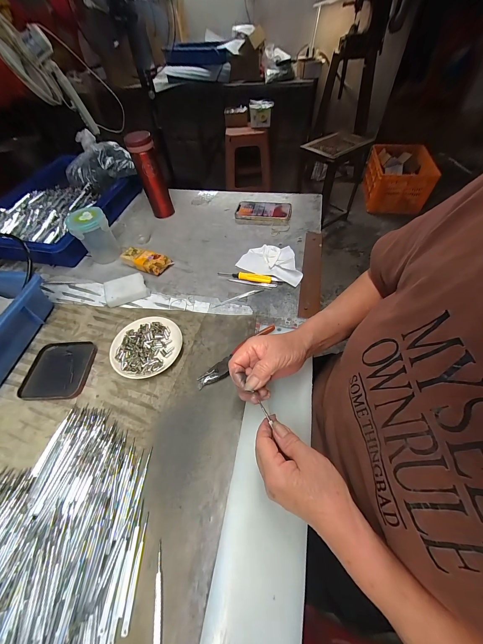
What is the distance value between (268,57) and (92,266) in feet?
4.665

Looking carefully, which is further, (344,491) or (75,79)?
(75,79)

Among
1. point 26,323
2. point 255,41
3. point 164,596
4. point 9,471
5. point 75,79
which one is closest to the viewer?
point 164,596

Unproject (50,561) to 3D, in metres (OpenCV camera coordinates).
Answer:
(-0.198, 0.249, 0.249)

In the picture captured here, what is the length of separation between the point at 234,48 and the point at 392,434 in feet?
6.429

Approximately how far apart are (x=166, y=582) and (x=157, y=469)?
108 millimetres

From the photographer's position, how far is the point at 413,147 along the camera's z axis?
139.9 centimetres

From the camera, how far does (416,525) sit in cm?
18.1

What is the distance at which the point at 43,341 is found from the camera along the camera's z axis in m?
0.448

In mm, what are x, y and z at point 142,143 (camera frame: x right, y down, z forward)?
(-216, -391, 524)

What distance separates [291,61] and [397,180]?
829 mm

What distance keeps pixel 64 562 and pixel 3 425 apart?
0.228 meters

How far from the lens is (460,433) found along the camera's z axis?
0.166 metres

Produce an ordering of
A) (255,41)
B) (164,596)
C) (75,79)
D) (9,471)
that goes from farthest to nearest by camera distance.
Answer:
1. (75,79)
2. (255,41)
3. (9,471)
4. (164,596)

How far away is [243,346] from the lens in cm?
29.8

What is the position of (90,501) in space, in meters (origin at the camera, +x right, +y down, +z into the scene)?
(-0.178, 0.212, 0.283)

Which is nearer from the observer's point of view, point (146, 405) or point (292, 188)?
point (146, 405)

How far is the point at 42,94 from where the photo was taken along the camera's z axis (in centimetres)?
119.9

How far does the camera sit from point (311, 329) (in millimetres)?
319

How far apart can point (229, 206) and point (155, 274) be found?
30.5cm

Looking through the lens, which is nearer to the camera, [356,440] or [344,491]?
[344,491]

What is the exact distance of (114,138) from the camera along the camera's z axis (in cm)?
158.9

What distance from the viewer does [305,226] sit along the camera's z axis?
59.3 centimetres
